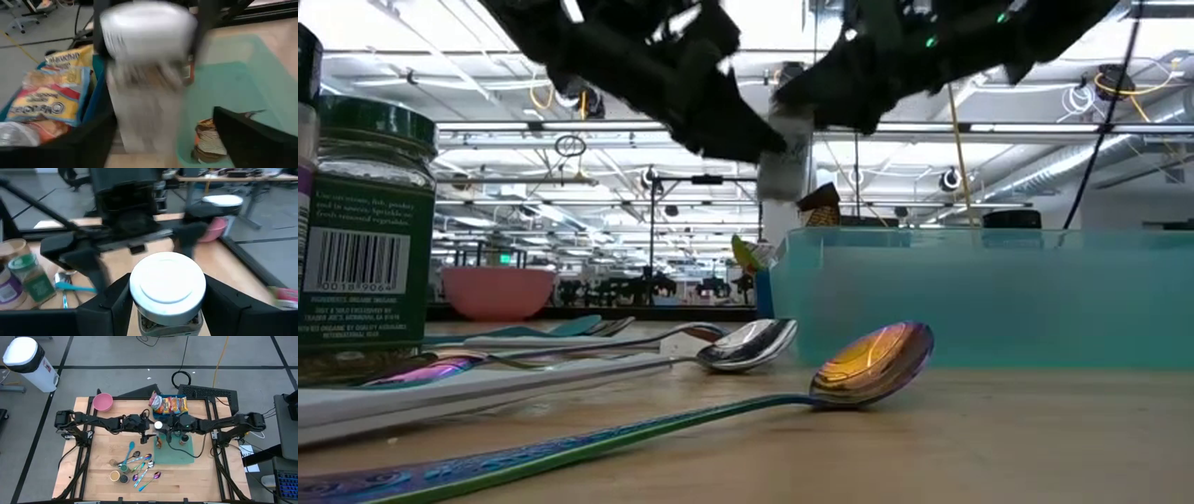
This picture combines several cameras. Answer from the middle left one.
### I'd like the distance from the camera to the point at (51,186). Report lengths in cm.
Roughly 390.3 centimeters

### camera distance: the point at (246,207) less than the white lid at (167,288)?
No

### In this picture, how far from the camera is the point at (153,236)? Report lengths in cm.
Roughly 16.9 centimeters

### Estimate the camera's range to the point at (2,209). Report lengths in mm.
Roughly 467 millimeters

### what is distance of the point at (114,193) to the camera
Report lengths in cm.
Roughly 13.3 centimeters

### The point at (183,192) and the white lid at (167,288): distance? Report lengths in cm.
Roughly 416.5 centimeters

